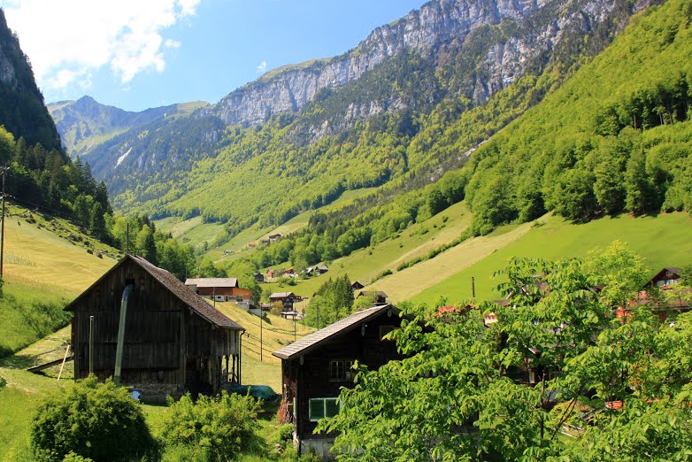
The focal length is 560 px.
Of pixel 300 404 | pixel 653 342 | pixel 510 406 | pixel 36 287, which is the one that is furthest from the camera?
pixel 36 287

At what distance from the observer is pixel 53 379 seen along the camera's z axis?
1319 inches

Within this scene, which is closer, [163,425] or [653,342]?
[653,342]

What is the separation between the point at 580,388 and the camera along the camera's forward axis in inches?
386

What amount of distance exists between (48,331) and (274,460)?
25.2m

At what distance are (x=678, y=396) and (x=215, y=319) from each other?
101ft

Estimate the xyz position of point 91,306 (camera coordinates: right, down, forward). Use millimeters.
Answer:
(-17272, 5148, 36969)

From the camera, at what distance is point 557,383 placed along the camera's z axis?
951 cm

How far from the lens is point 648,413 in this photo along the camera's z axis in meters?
7.90

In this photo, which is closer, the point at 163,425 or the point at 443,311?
the point at 443,311

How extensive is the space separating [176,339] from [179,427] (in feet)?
36.8

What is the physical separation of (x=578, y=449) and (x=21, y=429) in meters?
24.1

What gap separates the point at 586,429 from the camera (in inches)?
345

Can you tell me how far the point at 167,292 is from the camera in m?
37.8

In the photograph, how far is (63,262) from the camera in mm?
77036

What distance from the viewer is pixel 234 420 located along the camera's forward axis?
91.2 feet

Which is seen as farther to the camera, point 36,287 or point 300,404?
point 36,287

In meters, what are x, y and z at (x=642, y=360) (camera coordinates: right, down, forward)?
(7.56, 3.34, 14.91)

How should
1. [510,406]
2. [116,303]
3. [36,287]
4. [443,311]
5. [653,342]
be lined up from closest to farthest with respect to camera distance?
[510,406] → [443,311] → [653,342] → [116,303] → [36,287]

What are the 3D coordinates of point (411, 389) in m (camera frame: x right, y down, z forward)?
(1.22, 2.98, 10.56)

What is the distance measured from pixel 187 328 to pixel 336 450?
28.8 meters

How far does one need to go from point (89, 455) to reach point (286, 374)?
51.8 feet

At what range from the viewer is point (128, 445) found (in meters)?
24.5
